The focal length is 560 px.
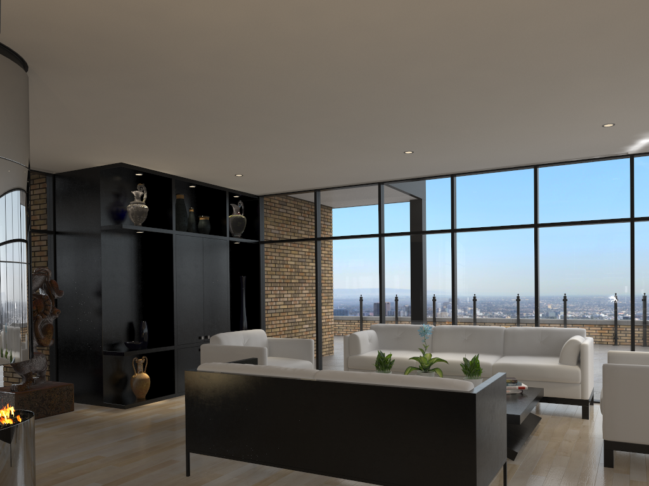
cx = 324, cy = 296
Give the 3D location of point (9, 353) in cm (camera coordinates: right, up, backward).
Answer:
(-182, -33, -324)

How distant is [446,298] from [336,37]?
176 inches

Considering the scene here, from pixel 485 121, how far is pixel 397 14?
7.04 feet

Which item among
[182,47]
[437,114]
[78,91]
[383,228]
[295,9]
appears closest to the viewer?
[295,9]

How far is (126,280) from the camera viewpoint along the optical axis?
21.9ft

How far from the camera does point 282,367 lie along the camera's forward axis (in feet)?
12.0

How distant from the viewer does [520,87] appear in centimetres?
400

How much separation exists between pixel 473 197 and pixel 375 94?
318cm

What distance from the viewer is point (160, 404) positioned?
21.1 ft

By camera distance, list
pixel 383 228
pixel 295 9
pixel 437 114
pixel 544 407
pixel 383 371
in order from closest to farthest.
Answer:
pixel 295 9 < pixel 437 114 < pixel 383 371 < pixel 544 407 < pixel 383 228

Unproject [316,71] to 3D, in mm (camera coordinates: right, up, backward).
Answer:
(-52, 1477, -3671)

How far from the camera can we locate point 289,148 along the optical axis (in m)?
5.65

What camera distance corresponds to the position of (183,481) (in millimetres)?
3822

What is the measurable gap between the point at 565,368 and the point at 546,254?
5.12 ft

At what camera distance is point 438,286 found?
7.16 meters

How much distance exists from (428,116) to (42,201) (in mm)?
4685

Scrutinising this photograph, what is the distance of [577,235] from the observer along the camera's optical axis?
20.9 feet

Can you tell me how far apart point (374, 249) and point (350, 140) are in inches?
94.4

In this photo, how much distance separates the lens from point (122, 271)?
21.7 feet

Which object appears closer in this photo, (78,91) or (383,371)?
(78,91)

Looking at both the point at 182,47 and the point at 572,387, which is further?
the point at 572,387

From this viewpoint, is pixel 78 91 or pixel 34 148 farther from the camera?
pixel 34 148

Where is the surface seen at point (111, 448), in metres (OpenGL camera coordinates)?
(-1.78, -1.27, -4.66)
